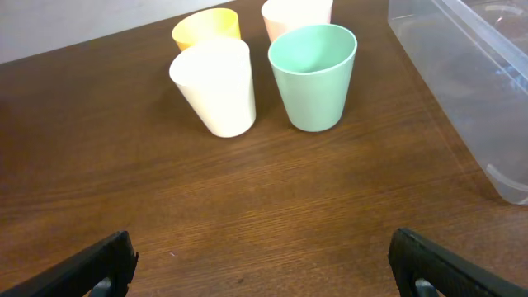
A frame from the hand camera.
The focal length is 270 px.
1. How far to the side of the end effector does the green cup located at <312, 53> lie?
It's 48 mm to the right.
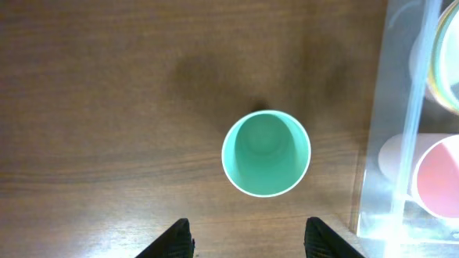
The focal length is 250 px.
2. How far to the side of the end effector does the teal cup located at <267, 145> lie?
It's 19 mm to the right.
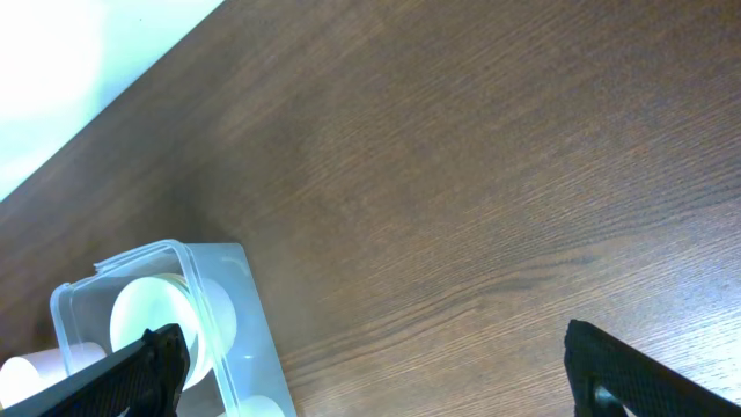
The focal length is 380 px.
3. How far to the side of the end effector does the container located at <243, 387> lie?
It's 111 mm to the left.
